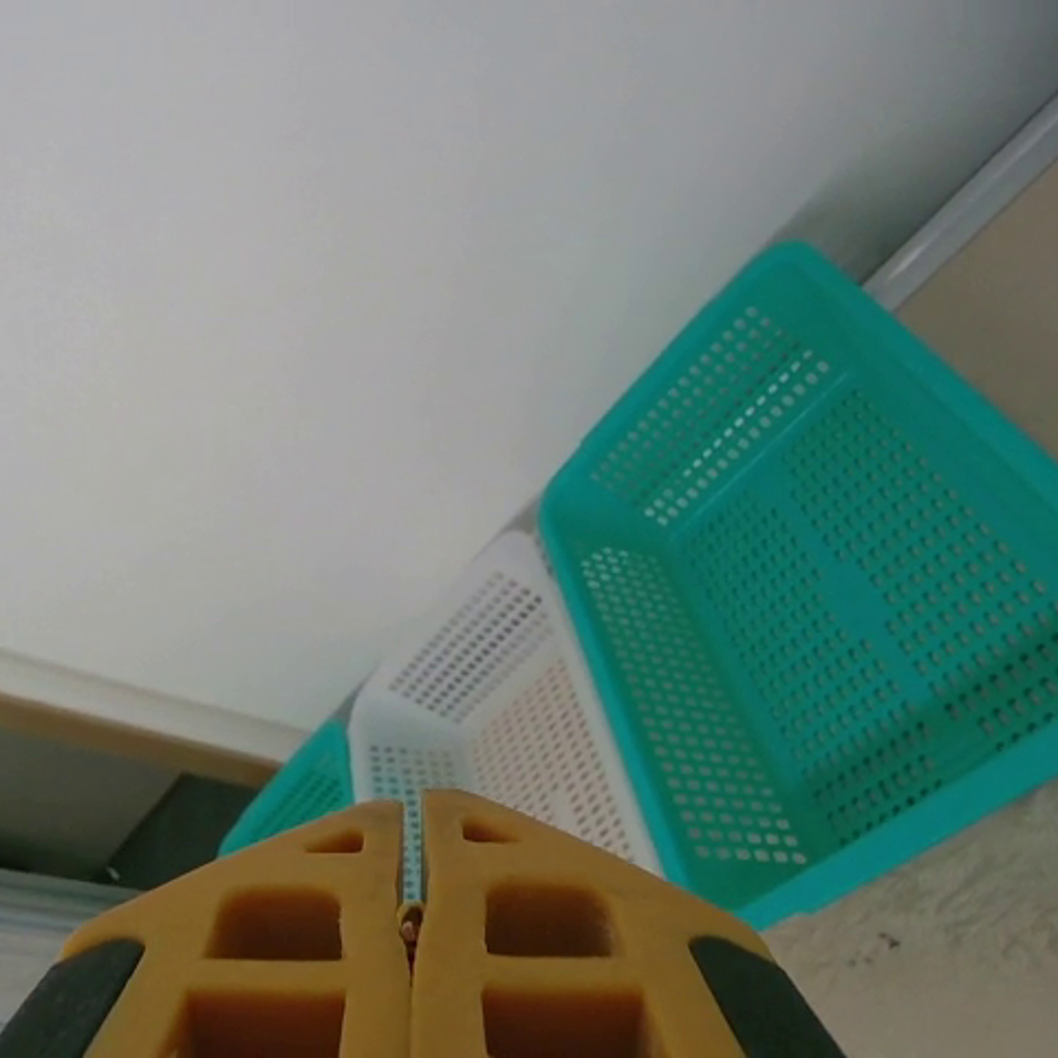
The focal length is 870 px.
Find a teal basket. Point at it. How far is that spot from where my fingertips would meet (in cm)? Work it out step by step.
Where the fingertips would meet: at (417, 836), depth ≈ 9.4 cm
Teal basket: at (845, 596), depth ≈ 53.8 cm
Forward = object depth - fingertip depth = 53.8 - 9.4 = 44.4 cm
Right of the fingertips ≈ 26.9 cm
Down from the fingertips ≈ 1.1 cm
Total distance = √(forward² + right² + down²) = √(44.4² + 26.9² + 1.1²) = 51.9 cm
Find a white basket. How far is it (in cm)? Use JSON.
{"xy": [483, 706], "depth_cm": 79.6}
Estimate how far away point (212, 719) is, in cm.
96.5
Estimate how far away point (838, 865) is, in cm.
38.3
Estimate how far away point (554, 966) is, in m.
0.061
